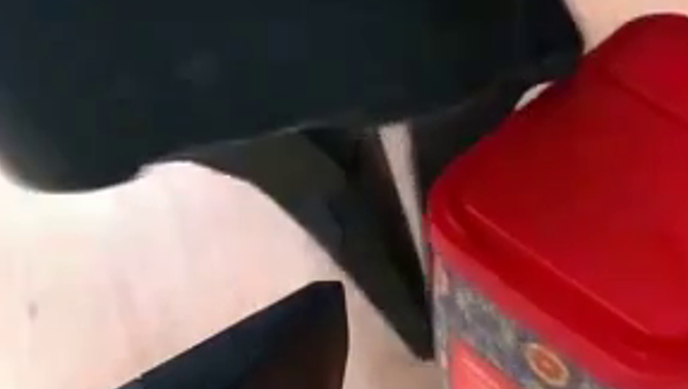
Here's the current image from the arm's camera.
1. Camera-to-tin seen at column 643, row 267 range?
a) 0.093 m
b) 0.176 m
a)
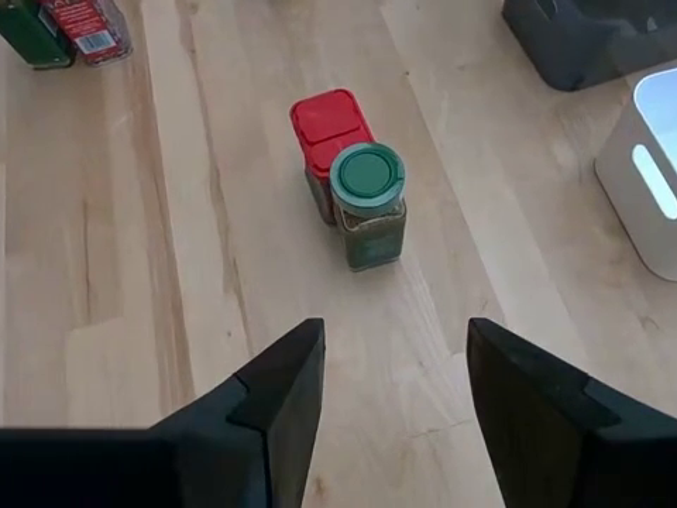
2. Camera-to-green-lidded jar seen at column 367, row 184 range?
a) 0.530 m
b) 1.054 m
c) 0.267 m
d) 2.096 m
c)
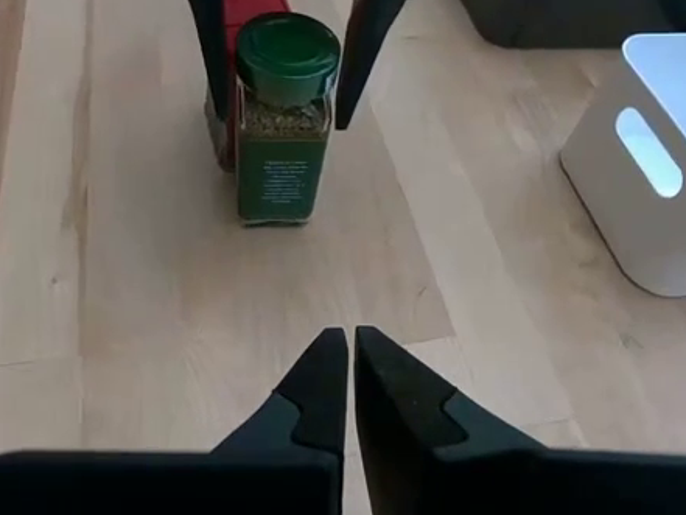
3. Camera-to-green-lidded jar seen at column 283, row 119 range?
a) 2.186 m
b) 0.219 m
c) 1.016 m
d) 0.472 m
b)
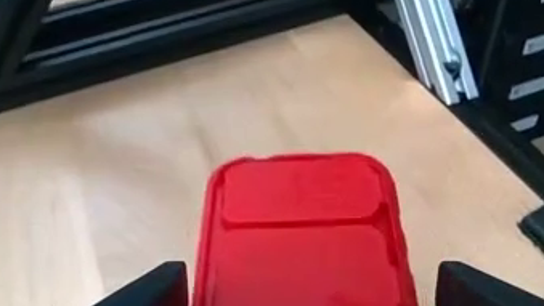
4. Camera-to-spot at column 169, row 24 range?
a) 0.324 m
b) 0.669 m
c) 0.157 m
a)
